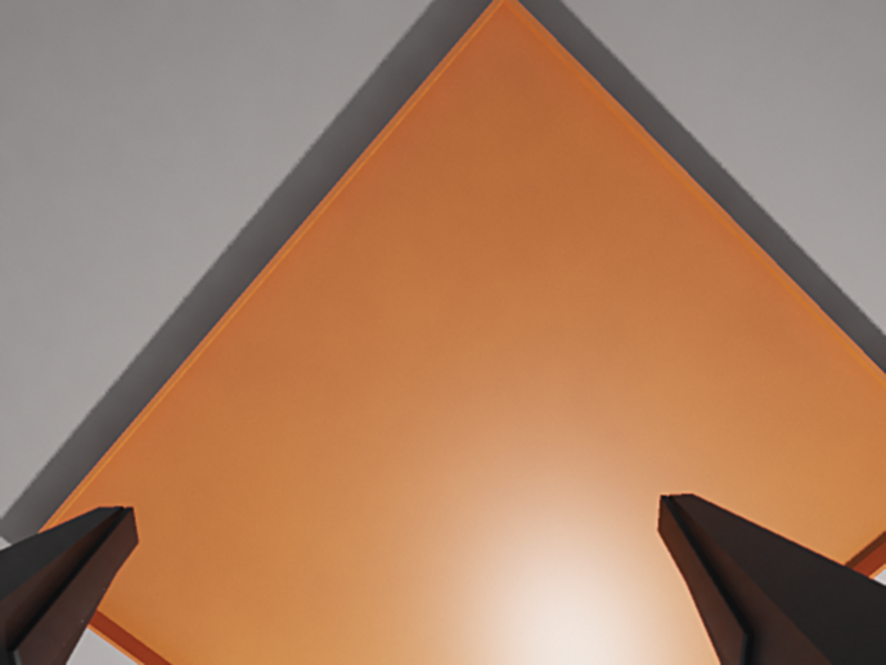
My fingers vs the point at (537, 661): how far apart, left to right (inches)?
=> Right by 2.0 in
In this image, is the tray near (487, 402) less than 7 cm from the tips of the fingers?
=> No
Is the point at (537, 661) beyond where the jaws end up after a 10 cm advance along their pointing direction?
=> Yes
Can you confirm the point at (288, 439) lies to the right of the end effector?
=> No
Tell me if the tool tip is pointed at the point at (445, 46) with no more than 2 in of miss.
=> No
